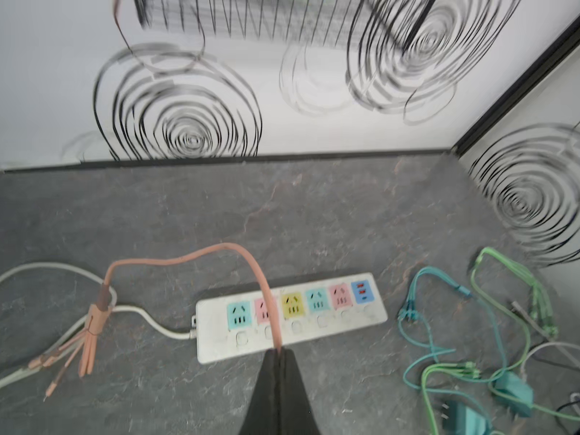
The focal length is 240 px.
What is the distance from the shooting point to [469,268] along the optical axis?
0.531 metres

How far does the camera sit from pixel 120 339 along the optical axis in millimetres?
334

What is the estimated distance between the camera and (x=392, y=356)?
15.95 inches

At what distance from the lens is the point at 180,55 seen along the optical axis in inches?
15.69

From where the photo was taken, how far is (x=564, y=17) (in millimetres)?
503

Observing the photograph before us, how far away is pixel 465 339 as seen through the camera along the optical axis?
44.7cm

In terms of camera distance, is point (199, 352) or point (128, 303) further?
point (128, 303)

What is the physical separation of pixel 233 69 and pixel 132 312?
1.359 ft

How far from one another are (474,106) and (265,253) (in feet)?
2.123

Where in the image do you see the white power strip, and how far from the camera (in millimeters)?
[292, 316], 374 millimeters

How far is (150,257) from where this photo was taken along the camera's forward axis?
0.399 metres

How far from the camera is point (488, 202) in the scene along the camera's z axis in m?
0.652

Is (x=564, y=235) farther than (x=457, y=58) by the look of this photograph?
Yes

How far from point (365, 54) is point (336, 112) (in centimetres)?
11.7

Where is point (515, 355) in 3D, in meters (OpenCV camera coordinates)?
(0.407, 0.234, 0.453)

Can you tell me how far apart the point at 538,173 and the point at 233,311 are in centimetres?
75.7

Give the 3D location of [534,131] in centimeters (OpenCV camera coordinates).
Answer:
(58.2, -19.3, 60.8)

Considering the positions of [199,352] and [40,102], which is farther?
[40,102]
